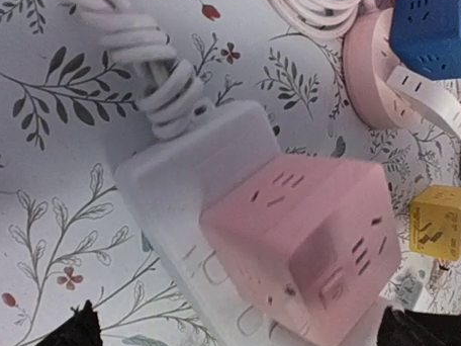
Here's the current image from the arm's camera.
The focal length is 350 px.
If the gripper needs to reach the yellow cube socket, does it go left or right from the camera's viewpoint?
A) right B) left
-> A
Suppose the yellow cube socket stays put and the pink cube at [303, 238] is blown away from it. Would the pink cube at [303, 238] drift to the right in the photo?
A) no B) yes
-> A
Would it be a mistake to say the yellow cube socket is farther from the camera than the pink cube at [303, 238]?
A) no B) yes
-> A
